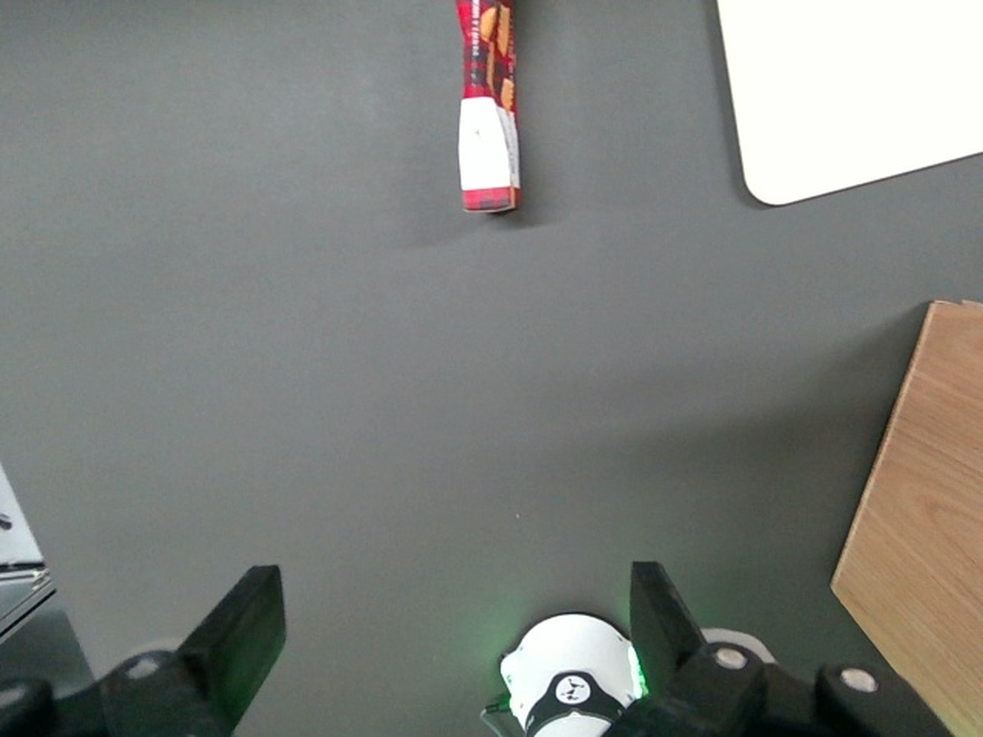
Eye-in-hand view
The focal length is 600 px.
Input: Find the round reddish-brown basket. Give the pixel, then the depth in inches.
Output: I can't find the round reddish-brown basket in this picture.
Input: Find the red cookie box. Give the pixel, then the depth in inches.
Output: (490,109), 20 in
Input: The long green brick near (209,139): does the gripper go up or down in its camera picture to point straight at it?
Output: I can't answer that: there isn't a long green brick in the photo.
